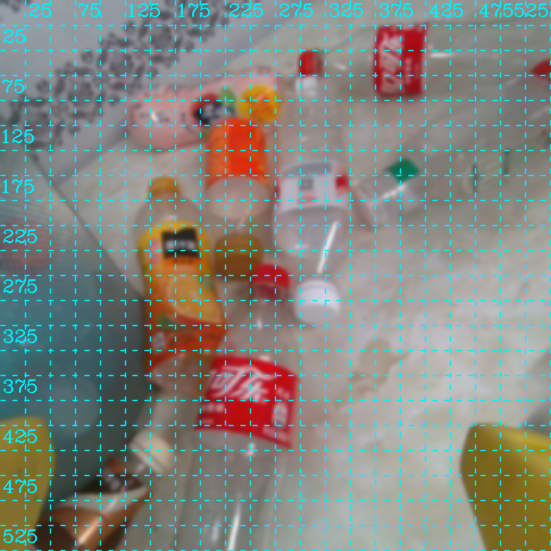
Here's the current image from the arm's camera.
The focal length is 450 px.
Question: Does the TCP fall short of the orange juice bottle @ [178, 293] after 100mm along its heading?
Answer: Yes.

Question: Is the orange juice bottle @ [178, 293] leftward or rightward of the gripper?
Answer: Left.

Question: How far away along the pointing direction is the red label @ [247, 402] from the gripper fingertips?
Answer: Around 132mm.

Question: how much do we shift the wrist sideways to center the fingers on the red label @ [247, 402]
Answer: 5mm left.

